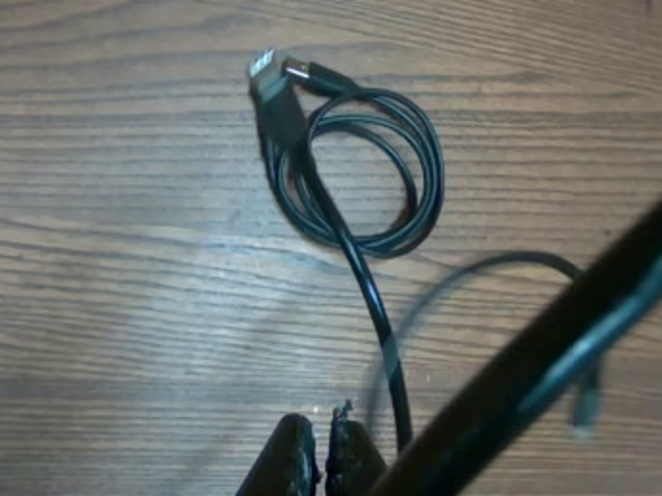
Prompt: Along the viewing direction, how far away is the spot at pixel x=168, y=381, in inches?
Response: 11.7

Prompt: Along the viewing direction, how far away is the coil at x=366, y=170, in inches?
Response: 13.4

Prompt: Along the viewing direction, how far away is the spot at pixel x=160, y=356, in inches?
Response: 11.7

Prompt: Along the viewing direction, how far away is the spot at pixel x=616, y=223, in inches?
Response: 15.4

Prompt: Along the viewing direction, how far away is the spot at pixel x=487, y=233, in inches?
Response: 14.2

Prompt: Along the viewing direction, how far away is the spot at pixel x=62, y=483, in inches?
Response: 11.0

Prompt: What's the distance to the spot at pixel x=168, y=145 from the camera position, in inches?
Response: 12.2

